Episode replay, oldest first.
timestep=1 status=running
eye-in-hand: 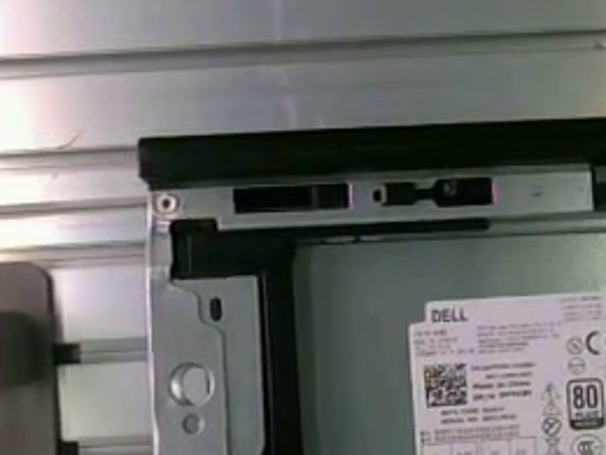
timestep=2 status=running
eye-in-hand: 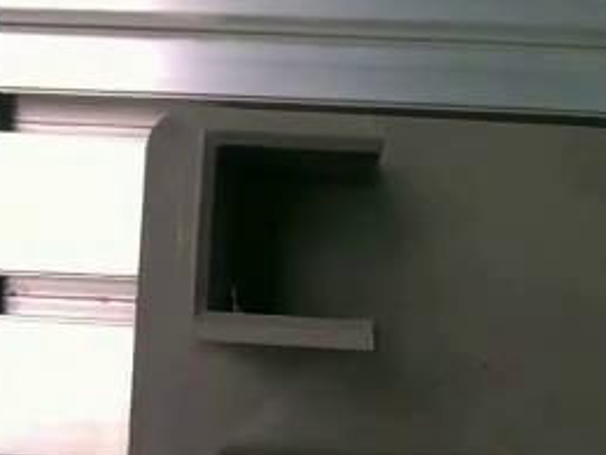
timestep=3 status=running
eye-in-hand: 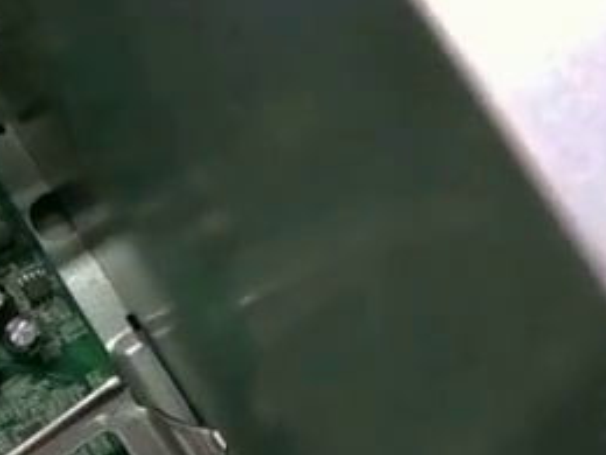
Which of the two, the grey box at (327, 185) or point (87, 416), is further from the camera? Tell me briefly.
That's point (87, 416).

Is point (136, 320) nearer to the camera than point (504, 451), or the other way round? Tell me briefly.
Point (504, 451) is closer to the camera.

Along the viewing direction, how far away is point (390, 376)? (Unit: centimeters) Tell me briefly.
The depth is 7.4 cm.

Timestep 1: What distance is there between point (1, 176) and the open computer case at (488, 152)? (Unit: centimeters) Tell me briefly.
They're about 23.7 cm apart.

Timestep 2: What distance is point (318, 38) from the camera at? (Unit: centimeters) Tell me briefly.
I'd estimate 20.2 cm.

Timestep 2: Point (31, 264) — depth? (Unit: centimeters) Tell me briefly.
Estimated at 19.9 cm.

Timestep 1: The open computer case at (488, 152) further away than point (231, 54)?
No

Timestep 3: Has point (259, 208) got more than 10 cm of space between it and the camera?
No

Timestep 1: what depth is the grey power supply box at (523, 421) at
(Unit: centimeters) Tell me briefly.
About 22.1 cm.

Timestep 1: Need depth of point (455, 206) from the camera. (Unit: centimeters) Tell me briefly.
Point (455, 206) sits about 21.5 cm away.

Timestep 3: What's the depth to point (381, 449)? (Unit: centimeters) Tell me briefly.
Close to 8.7 cm.

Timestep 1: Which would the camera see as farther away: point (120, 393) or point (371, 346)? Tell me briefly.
Looks like point (120, 393).

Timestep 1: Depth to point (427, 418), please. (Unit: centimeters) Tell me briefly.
Somewhere near 22.0 cm.

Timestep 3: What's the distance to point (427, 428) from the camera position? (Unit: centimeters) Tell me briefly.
About 7.3 cm.

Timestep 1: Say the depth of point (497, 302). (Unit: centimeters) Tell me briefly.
The camera is 22.3 cm from point (497, 302).

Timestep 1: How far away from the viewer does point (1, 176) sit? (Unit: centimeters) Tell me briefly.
38.3 cm or so.

